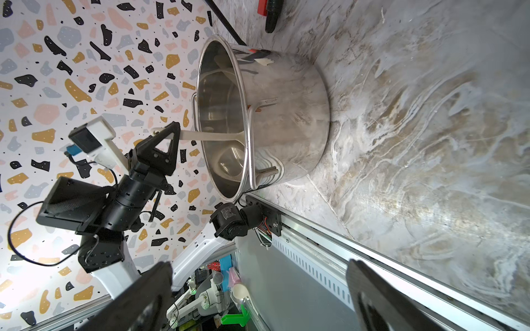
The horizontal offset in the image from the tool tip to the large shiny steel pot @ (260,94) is 3mm to the left.
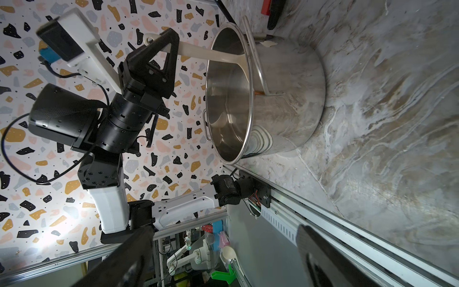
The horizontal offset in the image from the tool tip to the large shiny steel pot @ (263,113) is 57mm to the right.
